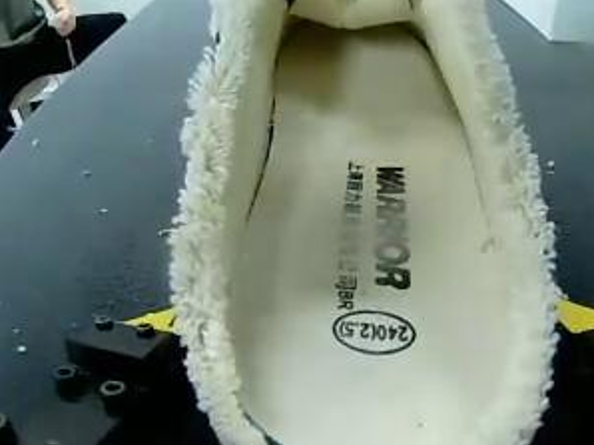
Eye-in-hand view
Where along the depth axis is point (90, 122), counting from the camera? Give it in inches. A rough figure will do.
9 in
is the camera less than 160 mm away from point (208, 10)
no
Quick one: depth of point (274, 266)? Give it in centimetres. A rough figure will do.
10 cm
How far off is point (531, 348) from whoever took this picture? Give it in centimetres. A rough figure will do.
6 cm
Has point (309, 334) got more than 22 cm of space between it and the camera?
no
